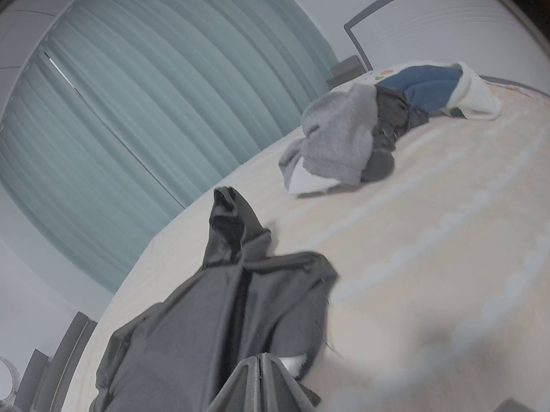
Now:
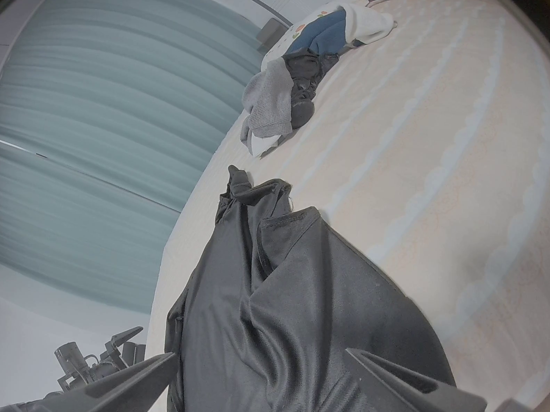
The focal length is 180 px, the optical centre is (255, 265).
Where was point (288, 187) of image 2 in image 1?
[334, 278]
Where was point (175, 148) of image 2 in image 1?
[206, 143]
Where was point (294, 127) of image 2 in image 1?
[363, 180]
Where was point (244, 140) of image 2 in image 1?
[283, 165]
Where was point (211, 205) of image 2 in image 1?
hidden
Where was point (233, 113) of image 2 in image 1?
[278, 133]
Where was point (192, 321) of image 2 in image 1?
[132, 369]
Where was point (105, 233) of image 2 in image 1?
[103, 197]
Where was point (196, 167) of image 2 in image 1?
[219, 171]
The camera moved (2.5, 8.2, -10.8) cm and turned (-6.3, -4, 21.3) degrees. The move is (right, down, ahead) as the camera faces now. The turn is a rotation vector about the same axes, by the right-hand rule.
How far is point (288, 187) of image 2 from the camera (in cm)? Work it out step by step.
Match in image 1: (334, 278)
Lens distortion: small
Corrected for the turn = (334, 278) rotated by (6.3, 4, -21.3) degrees = (345, 226)
Shift in x = 345 - 288 = 57 px
Pixels from centre = 345 - 255 = 90 px
Depth = (focal length × move right - pixels from centre × move ahead) / shift = (180 × 2.5 - 90 × (-10.8)) / 57 = (450 - (-972)) / 57 = 1422 / 57 = 24.9 cm
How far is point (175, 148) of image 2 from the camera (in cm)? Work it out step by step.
Match in image 1: (206, 143)
Lens distortion: too large to triangulate
Depth by eye ≈ 120.1 cm
